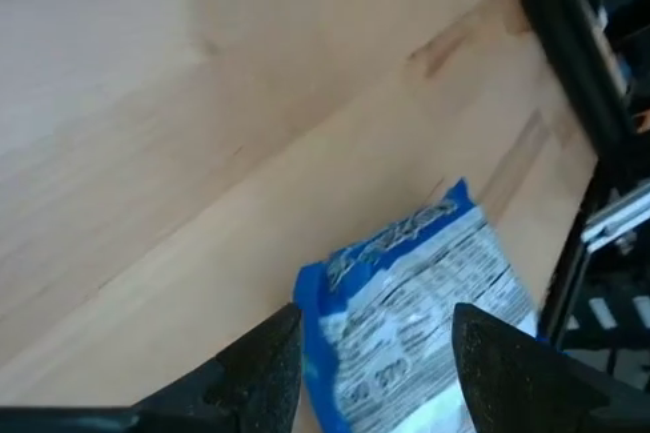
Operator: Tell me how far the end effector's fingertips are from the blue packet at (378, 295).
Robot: 4.7 cm
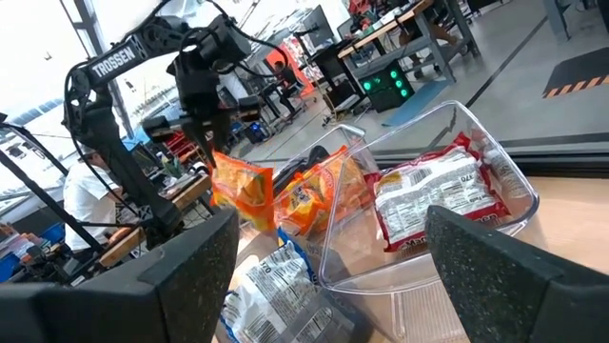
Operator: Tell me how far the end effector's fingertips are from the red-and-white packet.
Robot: 25.3 cm
